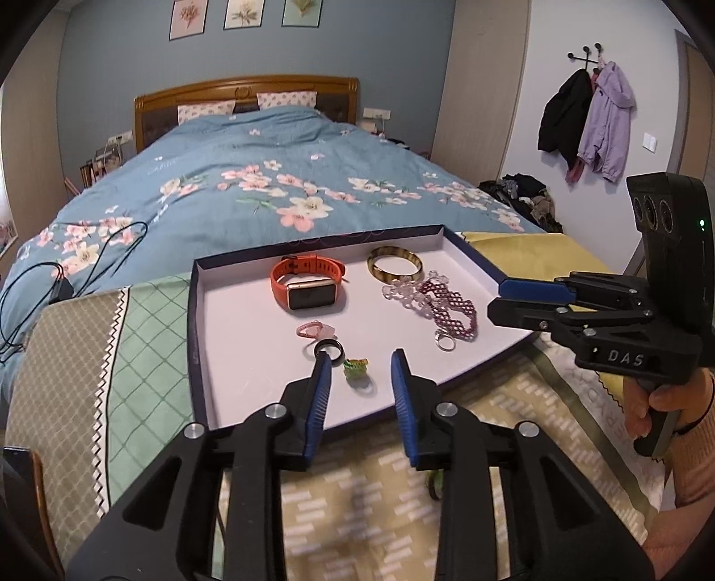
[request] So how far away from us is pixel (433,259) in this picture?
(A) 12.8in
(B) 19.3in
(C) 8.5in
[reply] (A) 12.8in
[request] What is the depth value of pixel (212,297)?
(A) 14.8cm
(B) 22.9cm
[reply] (B) 22.9cm
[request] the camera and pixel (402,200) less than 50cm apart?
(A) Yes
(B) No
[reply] (B) No
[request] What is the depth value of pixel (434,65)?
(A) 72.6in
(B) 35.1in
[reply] (A) 72.6in
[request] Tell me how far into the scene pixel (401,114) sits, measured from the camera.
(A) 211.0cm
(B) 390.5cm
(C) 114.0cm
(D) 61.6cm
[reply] (A) 211.0cm
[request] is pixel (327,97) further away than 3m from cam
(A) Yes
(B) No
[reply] (B) No
